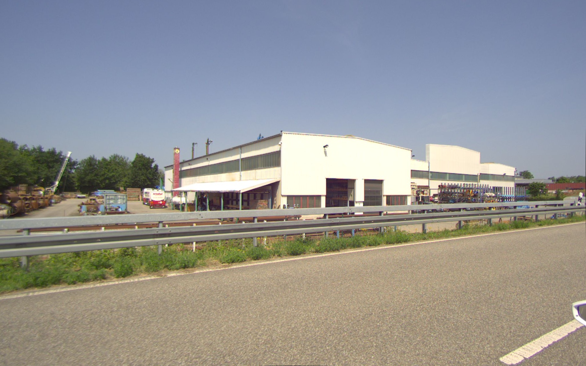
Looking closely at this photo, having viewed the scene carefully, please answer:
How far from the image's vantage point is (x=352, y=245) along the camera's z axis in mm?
6966

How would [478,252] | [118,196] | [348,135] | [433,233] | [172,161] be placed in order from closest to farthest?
[478,252], [433,233], [348,135], [118,196], [172,161]

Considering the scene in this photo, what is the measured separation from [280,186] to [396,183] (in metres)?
17.6

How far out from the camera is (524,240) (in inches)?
317

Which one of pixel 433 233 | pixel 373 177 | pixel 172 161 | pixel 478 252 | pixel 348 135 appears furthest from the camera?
pixel 172 161

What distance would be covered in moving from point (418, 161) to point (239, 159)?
119ft

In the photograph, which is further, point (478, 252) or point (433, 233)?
point (433, 233)

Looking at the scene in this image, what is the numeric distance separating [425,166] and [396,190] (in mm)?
23007

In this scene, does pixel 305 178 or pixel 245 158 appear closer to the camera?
pixel 305 178

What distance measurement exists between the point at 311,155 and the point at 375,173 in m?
9.97

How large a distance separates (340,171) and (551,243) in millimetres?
25815

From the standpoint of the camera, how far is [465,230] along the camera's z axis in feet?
31.6

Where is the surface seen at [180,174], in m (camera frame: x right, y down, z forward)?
(-22.88, -2.04, 60.16)

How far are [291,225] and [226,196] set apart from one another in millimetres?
29039

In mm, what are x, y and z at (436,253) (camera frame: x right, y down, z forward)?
(2985, 1396, 6339)

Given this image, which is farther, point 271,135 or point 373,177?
point 373,177

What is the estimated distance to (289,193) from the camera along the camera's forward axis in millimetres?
29732

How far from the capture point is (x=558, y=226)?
10.9 metres

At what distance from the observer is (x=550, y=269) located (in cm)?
534

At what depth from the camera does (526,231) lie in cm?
963

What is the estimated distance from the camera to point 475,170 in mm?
69673

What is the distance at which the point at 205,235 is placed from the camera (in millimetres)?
5974

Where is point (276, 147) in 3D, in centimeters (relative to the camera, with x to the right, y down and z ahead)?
(-188, -358, 2960)
